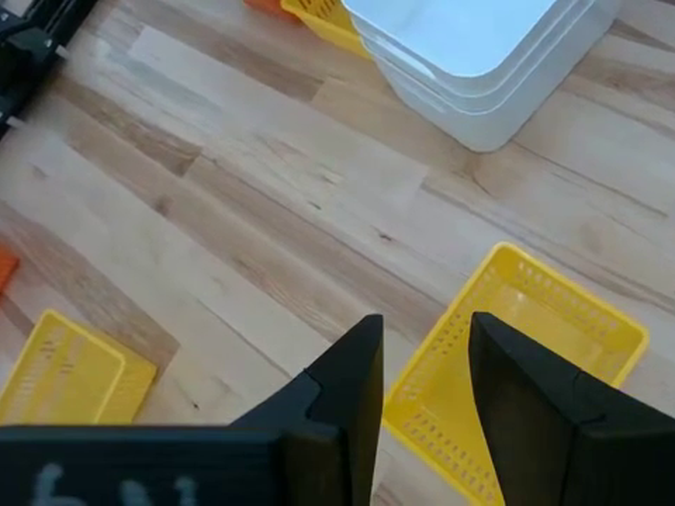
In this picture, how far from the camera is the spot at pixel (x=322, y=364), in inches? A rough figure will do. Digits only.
3
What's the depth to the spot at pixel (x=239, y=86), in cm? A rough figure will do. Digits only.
52
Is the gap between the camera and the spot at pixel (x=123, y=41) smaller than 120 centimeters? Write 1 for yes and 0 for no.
1
